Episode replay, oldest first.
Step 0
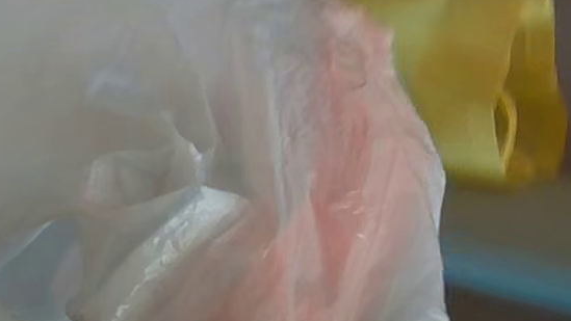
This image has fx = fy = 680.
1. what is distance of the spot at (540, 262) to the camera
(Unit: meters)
~0.749 meters
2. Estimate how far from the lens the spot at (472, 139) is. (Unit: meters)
~0.737 meters
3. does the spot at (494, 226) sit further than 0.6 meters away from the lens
yes
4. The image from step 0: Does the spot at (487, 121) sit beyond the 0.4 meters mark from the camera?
yes
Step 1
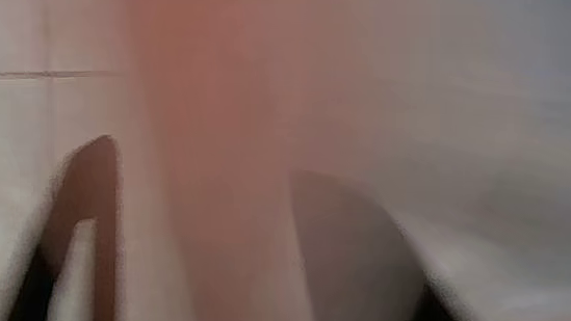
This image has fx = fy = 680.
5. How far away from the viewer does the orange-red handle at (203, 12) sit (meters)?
~0.282 meters
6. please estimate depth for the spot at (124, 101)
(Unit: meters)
~0.298 meters
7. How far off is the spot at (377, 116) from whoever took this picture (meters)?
~0.319 meters
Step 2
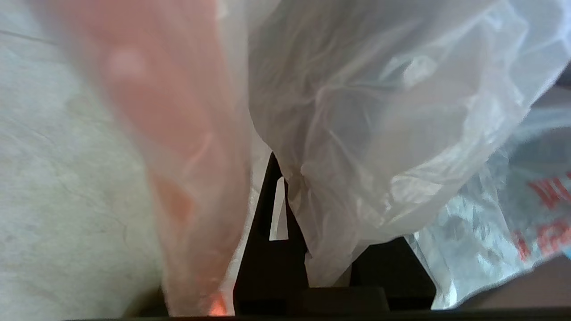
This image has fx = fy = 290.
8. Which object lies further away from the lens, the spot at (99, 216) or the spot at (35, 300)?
the spot at (35, 300)
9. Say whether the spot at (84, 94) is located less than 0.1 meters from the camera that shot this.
no
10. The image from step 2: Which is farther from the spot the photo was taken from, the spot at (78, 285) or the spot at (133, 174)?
the spot at (78, 285)
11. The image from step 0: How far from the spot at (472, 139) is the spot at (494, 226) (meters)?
~0.103 meters
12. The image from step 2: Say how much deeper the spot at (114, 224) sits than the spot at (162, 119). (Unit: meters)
~0.116 meters
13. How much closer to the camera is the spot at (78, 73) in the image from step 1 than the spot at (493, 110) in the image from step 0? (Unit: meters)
0.410 meters
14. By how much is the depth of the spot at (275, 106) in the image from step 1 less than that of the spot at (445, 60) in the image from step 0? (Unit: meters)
0.411 meters
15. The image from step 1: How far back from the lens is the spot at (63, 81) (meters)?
~0.302 meters
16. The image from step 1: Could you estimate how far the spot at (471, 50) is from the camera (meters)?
~0.317 meters
